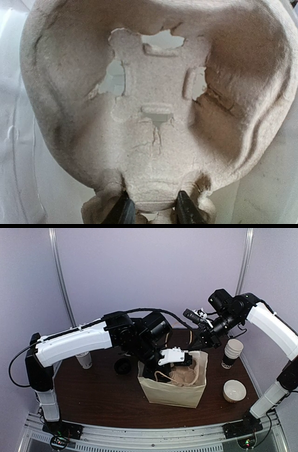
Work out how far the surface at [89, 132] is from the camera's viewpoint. approx. 3.2 inches
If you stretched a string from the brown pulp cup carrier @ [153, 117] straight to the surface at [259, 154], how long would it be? approx. 2.5 inches
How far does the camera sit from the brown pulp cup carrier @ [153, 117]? approx. 3.8 inches
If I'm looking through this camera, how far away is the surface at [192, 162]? approx. 3.3 inches
